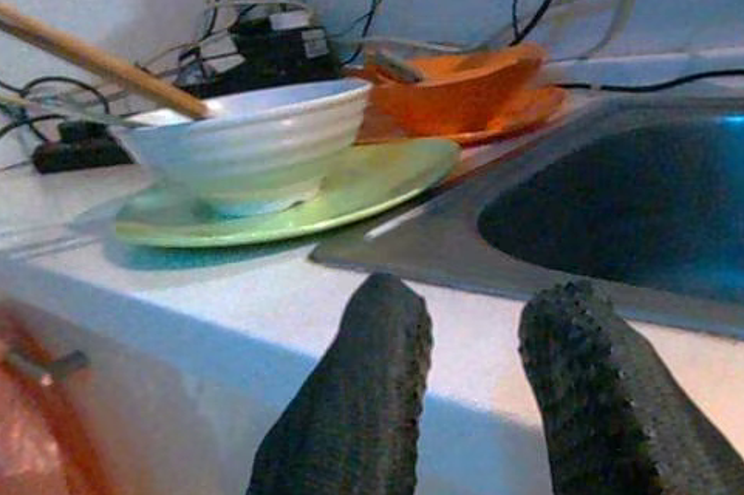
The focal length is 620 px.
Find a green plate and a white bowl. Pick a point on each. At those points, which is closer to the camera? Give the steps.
Green plate: at (370, 178), depth ≈ 43.2 cm
White bowl: at (254, 158), depth ≈ 34.9 cm
Compare the depths: 34.9 < 43.2
Answer: white bowl
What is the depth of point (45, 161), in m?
0.699
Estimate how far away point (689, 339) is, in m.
0.200
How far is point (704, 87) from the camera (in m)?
0.602
